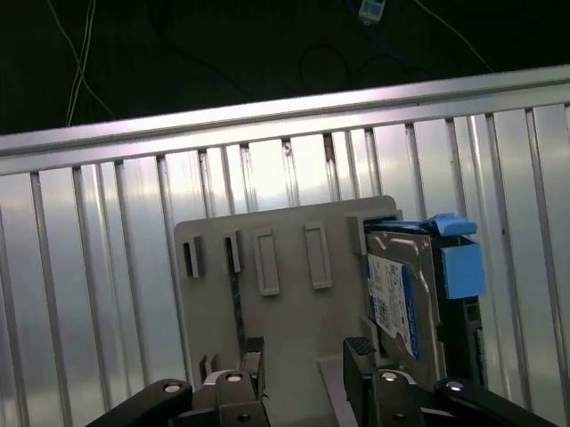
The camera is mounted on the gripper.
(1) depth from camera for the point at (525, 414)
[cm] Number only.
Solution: 9.6
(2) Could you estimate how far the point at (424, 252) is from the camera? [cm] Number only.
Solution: 19.0
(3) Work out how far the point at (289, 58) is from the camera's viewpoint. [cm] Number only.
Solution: 116.7
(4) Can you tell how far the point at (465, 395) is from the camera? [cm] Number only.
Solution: 10.4
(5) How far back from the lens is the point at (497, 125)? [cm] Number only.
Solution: 34.0
